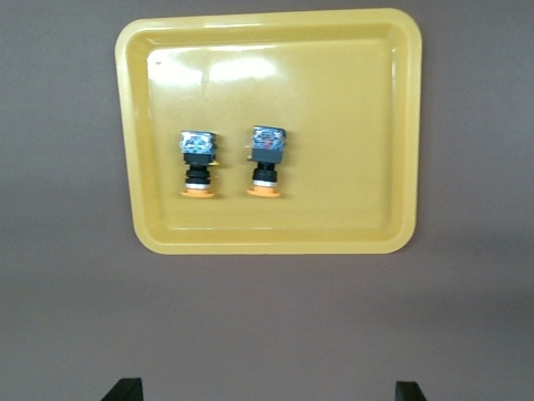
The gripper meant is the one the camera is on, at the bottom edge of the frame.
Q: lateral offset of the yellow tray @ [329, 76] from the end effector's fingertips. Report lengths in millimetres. Right 45 mm.
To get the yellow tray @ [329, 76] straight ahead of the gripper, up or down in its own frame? Up.
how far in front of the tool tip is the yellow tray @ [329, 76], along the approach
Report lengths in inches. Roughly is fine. 14 in.
